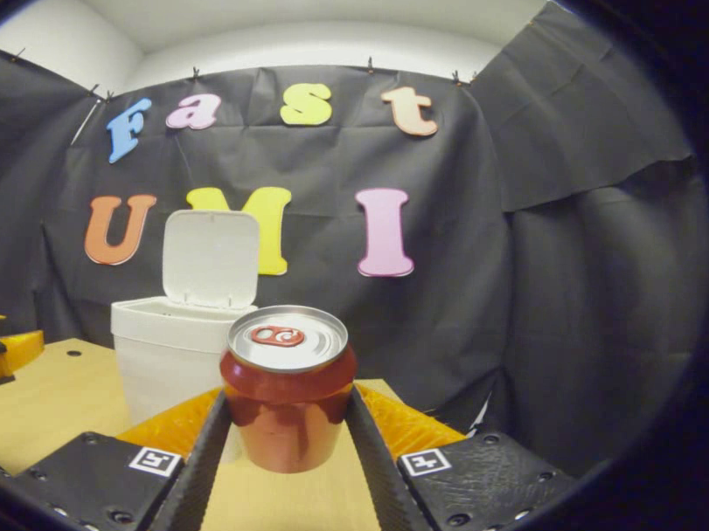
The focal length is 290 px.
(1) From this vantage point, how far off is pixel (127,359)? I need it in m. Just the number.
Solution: 0.271
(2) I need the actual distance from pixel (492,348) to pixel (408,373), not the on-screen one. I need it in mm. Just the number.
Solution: 298
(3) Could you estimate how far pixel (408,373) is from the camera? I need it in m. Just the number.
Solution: 0.828
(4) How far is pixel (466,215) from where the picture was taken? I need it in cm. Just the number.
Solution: 85.8
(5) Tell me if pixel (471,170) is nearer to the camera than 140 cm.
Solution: Yes.
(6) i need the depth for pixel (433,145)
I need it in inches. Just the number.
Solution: 34.1
